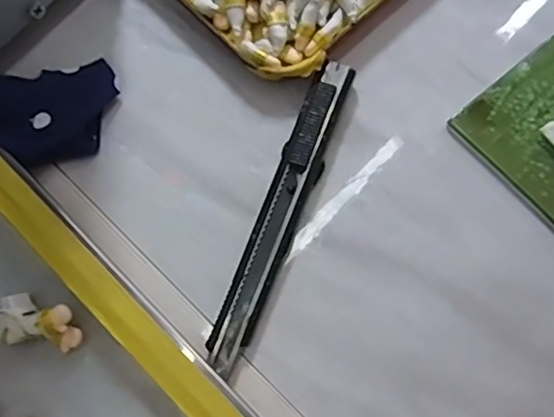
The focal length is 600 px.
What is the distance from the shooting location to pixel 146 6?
264mm

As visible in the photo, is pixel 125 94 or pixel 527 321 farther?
pixel 125 94

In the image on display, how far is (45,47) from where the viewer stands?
26.1 centimetres

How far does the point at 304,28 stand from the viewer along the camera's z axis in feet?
0.791

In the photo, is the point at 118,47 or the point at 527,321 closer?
the point at 527,321

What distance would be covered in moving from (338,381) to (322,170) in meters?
0.082

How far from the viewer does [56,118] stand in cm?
24.7

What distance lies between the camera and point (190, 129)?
251 millimetres

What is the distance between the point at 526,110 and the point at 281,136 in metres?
0.097

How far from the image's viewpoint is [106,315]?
21.8 centimetres

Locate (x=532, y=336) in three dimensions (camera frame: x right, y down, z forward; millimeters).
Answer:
(94, 47, 221)

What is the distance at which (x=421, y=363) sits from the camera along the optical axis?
0.223 m

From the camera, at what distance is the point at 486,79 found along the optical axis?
0.246 meters

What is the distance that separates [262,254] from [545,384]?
11.4 cm

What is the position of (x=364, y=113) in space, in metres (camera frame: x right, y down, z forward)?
(0.036, -0.039, 0.247)

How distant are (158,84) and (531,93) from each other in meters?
0.152

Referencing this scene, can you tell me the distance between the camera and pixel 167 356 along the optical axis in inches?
8.34

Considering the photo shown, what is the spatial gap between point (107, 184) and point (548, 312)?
0.180 meters

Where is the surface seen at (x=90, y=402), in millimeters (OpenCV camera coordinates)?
(-71, 74, 229)

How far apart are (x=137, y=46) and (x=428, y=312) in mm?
165

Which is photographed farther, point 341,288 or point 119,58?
point 119,58
